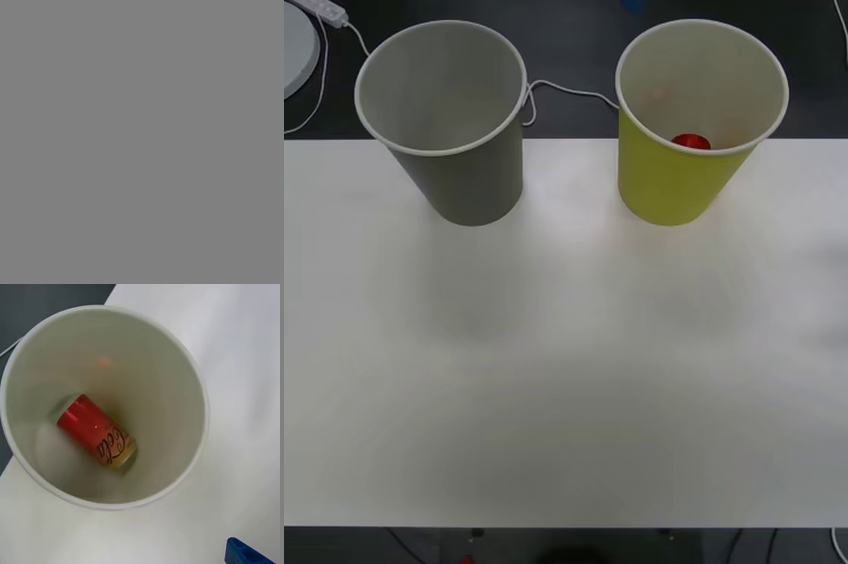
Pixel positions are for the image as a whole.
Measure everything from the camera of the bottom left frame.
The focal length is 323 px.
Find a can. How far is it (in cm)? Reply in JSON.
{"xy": [97, 434], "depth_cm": 46.8}
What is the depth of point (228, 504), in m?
0.58
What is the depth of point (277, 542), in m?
0.59
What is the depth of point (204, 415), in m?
0.33
